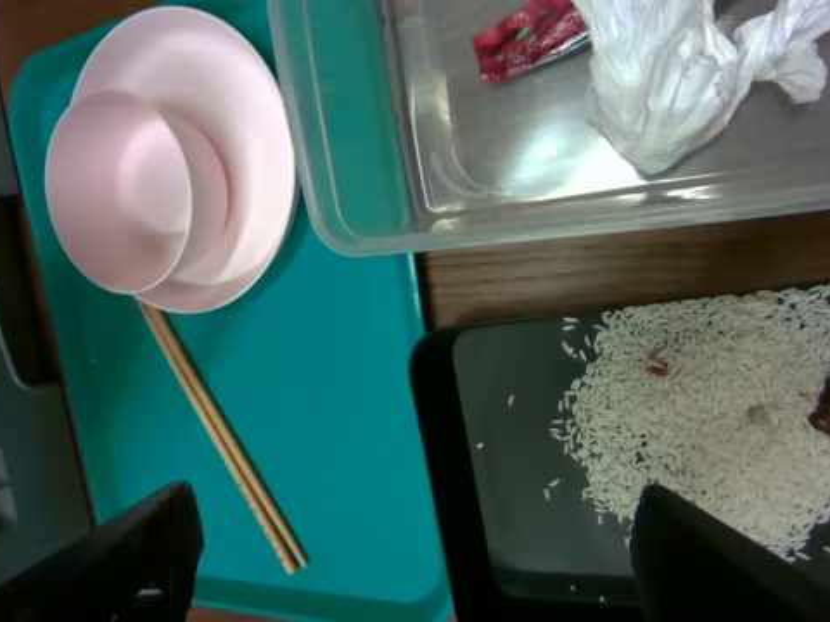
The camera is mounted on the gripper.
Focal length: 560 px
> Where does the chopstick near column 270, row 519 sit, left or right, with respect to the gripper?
Easy: left.
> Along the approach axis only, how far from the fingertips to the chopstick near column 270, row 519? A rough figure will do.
Approx. 22 cm.
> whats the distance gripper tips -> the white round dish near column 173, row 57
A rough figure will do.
36 cm, roughly.
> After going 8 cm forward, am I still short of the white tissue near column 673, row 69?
Yes.
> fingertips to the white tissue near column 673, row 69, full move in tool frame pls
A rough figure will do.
It's 10 cm right, 7 cm up and 16 cm forward in the gripper's frame.
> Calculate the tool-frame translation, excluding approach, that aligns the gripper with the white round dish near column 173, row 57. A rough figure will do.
You'd move 16 cm left and 7 cm up.
